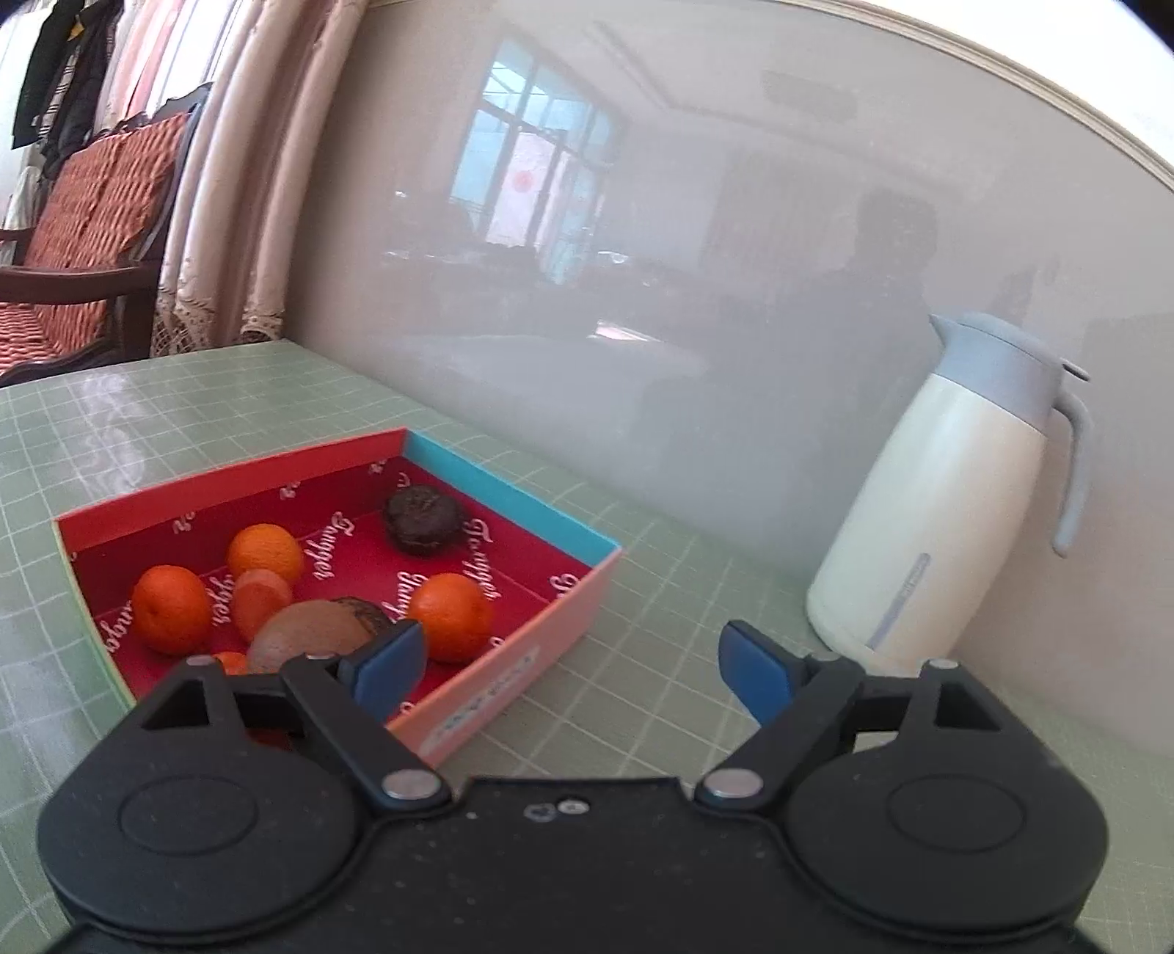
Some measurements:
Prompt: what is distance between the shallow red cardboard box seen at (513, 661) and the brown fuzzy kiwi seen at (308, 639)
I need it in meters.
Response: Roughly 0.079 m in a straight line.

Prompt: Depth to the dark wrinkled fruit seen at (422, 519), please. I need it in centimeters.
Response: The dark wrinkled fruit seen at (422, 519) sits about 31.1 cm away.

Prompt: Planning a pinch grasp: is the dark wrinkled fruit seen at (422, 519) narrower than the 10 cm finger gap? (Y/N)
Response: Y

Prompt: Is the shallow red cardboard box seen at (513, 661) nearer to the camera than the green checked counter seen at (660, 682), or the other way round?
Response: The shallow red cardboard box, by the look of it.

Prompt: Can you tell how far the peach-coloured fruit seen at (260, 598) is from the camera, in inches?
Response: The camera is 8.1 in from the peach-coloured fruit seen at (260, 598).

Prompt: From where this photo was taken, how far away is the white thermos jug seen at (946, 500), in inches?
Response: About 11.4 in.

